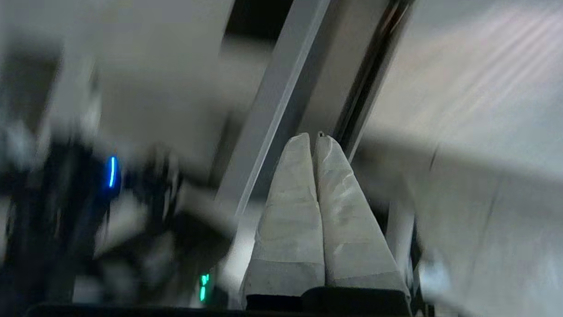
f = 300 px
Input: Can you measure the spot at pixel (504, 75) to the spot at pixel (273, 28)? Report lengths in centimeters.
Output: approx. 39.7 centimetres
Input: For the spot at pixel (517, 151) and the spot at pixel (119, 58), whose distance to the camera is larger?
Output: the spot at pixel (119, 58)
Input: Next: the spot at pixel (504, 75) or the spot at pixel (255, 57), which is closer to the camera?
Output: the spot at pixel (504, 75)
